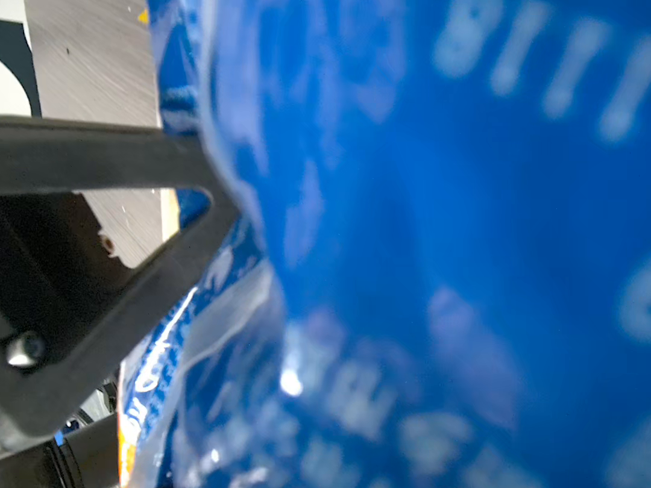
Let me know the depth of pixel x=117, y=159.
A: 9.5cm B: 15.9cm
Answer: A
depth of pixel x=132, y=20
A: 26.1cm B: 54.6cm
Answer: A
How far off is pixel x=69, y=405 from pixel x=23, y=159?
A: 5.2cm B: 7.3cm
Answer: A
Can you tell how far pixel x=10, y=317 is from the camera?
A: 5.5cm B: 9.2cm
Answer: B
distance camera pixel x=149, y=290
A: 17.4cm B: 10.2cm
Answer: B
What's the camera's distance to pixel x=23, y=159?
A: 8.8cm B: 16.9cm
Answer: A
